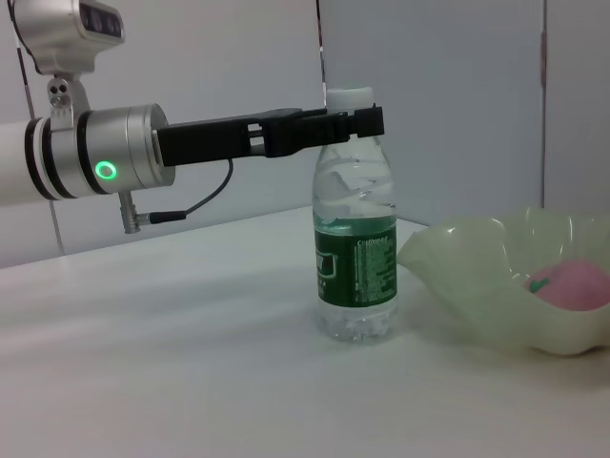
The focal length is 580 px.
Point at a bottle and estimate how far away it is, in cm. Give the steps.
Position in the image: (355, 214)
Endpoints: (350, 138), (360, 339)
Apparent size = sqrt((360 - 350)**2 + (339 - 138)**2) = 201 px
Physical size ~ 14.7 cm
Depth = focal length * physical size / apparent size = 580 * 14.7 / 201 = 42.4 cm
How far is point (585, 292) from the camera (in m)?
0.376
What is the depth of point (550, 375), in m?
0.366
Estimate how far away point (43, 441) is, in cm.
34.2
